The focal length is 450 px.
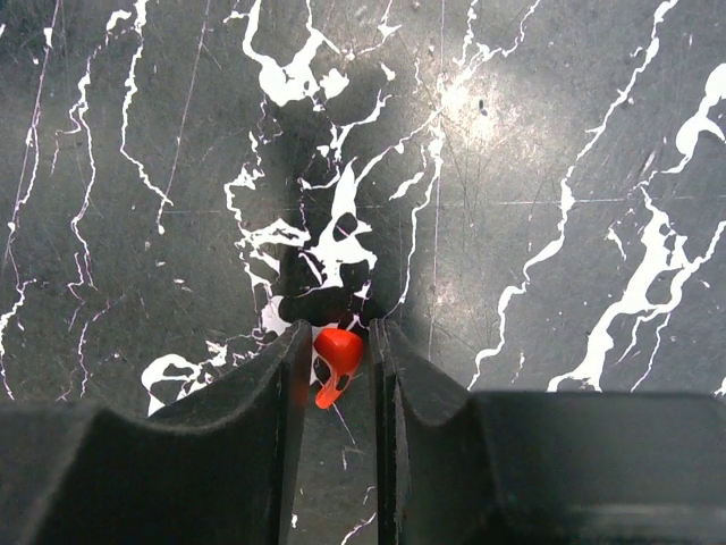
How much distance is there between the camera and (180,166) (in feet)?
0.439

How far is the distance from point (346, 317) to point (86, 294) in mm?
88

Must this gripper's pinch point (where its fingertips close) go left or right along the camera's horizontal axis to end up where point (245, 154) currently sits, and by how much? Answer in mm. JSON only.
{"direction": "left", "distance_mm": 27}

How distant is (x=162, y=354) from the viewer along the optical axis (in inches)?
6.17

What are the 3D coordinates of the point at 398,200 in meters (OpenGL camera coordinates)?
(0.011, 0.023, -0.137)

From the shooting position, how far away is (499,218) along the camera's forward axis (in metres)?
0.139

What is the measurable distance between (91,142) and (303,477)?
13.9cm

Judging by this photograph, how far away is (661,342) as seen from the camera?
15.4cm

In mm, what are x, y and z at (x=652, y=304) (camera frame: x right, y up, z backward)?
(97, -9, -149)

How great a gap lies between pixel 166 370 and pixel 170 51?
0.104 metres

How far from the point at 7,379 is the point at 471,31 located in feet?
0.638

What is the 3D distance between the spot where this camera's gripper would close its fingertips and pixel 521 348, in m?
0.064

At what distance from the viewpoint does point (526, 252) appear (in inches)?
5.61

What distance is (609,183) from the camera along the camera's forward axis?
13.5 cm

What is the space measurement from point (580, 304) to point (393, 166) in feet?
0.256

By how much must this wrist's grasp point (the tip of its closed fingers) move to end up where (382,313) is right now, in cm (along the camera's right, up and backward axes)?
(1.4, 0.4, -0.1)

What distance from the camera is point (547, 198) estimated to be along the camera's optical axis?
0.136m

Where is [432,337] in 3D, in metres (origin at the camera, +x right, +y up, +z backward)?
(0.024, -0.021, -0.154)

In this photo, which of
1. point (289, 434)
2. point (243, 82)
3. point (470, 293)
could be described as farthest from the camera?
point (470, 293)

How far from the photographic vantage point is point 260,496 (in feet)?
0.235

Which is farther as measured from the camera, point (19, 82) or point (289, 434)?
point (19, 82)

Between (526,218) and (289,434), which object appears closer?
(289,434)

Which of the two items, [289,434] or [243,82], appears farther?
[243,82]

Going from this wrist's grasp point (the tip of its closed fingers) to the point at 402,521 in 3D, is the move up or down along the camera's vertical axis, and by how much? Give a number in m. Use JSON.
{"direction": "down", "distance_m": 0.024}

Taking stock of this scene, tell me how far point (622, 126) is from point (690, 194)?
0.105 ft

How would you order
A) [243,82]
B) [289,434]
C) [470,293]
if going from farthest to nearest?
[470,293] → [243,82] → [289,434]

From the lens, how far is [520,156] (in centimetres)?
13.2
